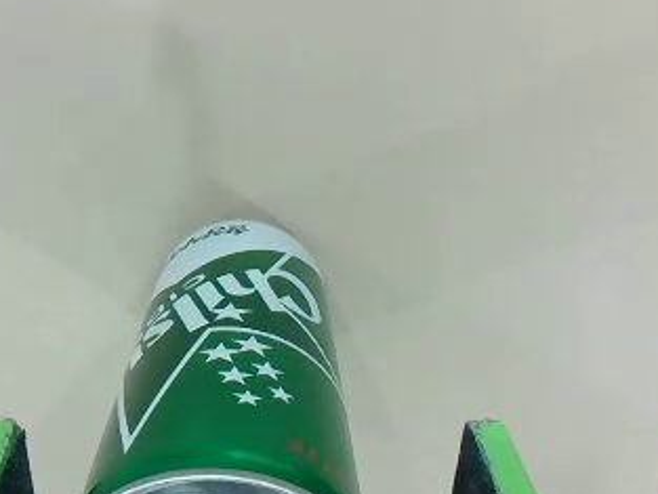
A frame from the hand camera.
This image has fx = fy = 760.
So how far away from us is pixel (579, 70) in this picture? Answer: Pixel (579, 70) sits about 9.0 in away.
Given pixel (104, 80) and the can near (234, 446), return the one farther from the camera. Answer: That would be pixel (104, 80).
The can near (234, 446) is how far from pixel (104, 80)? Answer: They're about 5.5 in apart.
